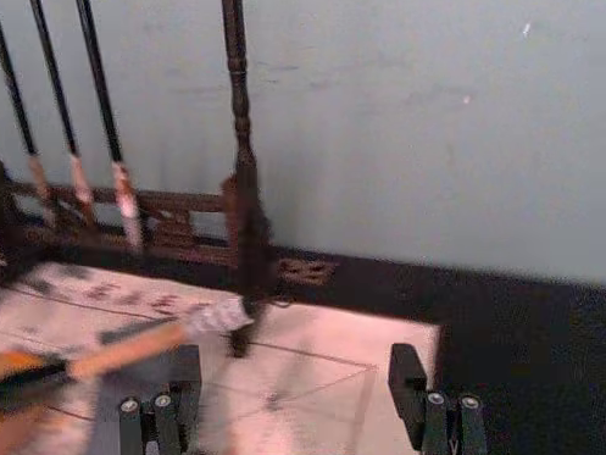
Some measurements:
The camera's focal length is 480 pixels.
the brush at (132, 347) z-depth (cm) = 24.4
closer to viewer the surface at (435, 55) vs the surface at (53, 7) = surface at (435, 55)
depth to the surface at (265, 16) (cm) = 39.6
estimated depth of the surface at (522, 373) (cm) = 33.6
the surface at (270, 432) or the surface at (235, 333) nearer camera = surface at (270, 432)
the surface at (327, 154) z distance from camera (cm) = 44.1
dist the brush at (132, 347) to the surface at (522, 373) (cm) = 25.6
